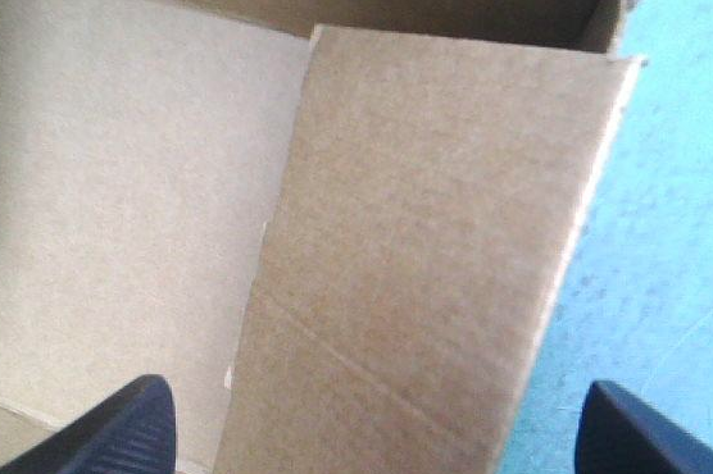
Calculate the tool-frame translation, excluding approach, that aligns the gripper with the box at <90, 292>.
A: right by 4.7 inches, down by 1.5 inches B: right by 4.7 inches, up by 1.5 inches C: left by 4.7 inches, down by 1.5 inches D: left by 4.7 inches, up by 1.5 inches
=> C
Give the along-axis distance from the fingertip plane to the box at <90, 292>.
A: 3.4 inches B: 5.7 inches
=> B
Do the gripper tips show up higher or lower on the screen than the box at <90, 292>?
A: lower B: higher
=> A
